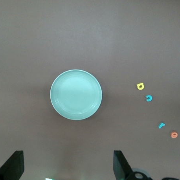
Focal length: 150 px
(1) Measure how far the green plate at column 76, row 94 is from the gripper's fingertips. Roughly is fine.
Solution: It's 44 cm.
